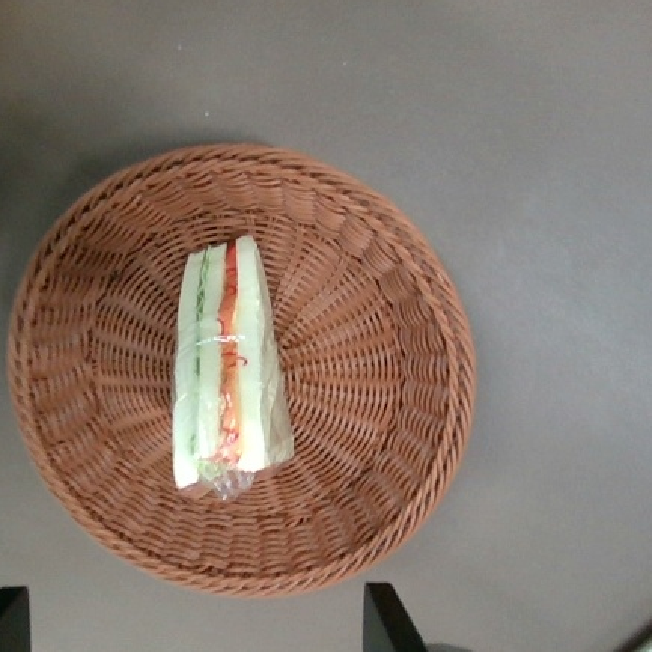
Edge to edge, how wide is the basket at (374, 339)? (Unit: inches) Just the number.
=> 11.3
Please report the distance between the lens and the basket at (374, 339). (Unit: inches) Just the number.
=> 15.1
